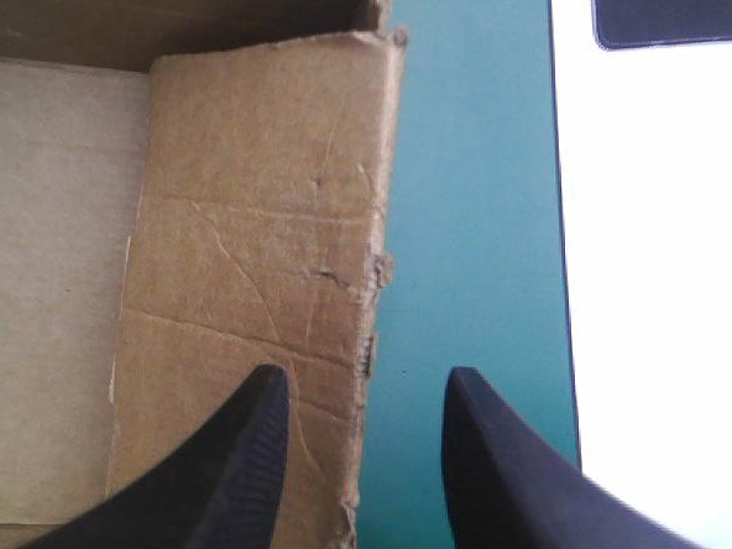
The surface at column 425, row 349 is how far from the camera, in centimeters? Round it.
25 cm.
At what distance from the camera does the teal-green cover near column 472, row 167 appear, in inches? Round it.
Its depth is about 10 in.
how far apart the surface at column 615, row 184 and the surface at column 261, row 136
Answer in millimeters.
I'd say 170 mm.
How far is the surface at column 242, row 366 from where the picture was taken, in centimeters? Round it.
Close to 17 cm.
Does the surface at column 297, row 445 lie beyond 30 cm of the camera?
nope
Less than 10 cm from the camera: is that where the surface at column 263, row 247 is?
nope
